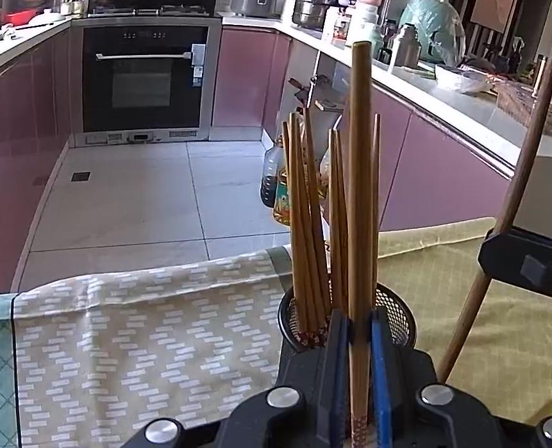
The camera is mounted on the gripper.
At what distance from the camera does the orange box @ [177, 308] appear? Not in this picture
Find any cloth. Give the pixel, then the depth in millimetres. [129, 354], 306 millimetres
